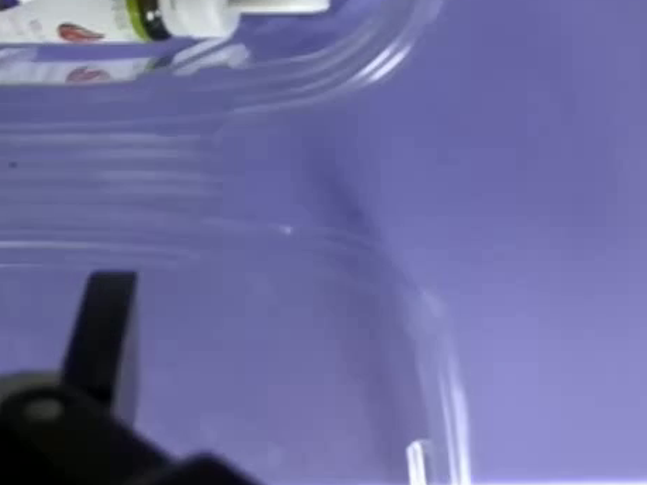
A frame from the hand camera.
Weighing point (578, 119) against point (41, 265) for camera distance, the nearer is point (578, 119).
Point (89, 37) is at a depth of 25.6 cm.
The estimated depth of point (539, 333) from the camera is 25.5 cm.
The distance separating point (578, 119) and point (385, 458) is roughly 9.9 cm.
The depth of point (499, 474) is 26.5 cm.
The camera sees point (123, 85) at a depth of 27.1 cm.
